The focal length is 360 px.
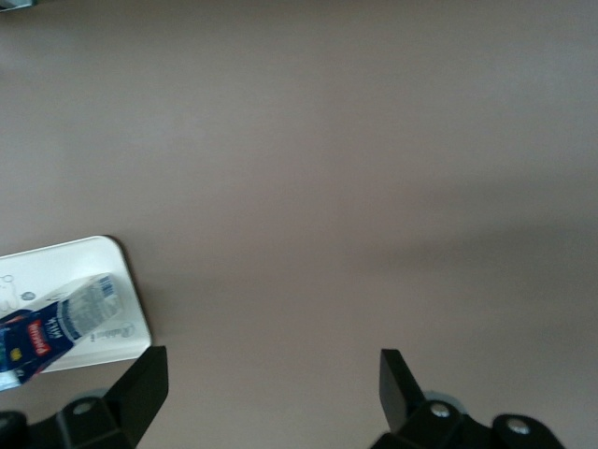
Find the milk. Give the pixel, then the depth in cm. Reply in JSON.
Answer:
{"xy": [56, 327], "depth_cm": 48.4}

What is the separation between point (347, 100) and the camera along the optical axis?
49.8 cm

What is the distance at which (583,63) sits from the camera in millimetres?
459

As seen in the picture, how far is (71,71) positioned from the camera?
1.731ft

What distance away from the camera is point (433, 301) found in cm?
55.2

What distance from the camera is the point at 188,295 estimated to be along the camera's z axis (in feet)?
1.942

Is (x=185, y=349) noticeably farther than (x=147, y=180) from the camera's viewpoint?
Yes

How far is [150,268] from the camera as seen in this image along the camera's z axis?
58.8 cm

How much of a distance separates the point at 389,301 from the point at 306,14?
1.400ft

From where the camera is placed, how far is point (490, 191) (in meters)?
0.506

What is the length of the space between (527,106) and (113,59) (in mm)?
579

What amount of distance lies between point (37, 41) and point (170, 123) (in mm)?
225

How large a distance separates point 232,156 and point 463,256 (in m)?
0.372

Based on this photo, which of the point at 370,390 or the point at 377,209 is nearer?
the point at 377,209

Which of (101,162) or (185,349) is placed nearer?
(101,162)

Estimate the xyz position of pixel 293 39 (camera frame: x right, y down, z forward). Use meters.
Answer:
(-0.010, -0.252, 0.487)

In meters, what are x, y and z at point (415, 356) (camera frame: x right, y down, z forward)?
(0.182, 0.209, 0.576)

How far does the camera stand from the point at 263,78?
1.650ft
